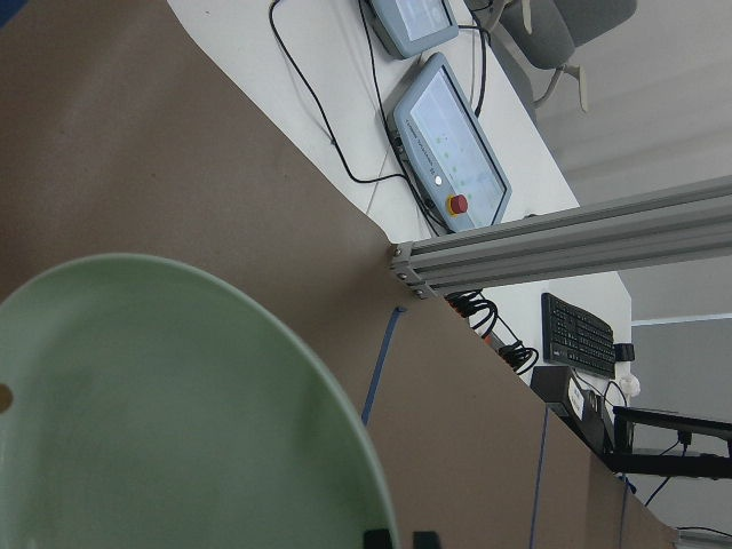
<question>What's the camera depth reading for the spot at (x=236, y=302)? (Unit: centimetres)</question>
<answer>19.1 cm</answer>
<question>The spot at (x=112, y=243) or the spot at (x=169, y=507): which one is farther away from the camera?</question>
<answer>The spot at (x=112, y=243)</answer>
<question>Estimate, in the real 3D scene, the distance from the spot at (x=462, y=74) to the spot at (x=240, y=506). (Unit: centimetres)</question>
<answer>83.4 cm</answer>
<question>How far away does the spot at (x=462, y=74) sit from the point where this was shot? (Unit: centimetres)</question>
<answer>90.8 cm</answer>
